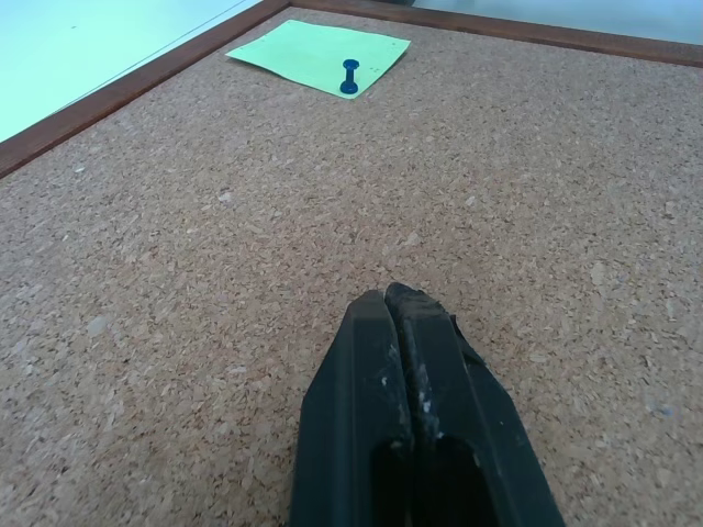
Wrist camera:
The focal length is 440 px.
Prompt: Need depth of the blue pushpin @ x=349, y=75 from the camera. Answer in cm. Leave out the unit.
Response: 18.6

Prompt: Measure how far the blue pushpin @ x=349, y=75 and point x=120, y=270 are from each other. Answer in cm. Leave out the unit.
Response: 12.3

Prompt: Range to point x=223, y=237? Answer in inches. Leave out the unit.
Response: 5.2

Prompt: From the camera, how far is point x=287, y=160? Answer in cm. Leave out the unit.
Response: 15.7

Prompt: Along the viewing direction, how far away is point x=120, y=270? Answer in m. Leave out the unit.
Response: 0.126

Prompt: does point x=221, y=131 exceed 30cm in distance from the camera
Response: No.

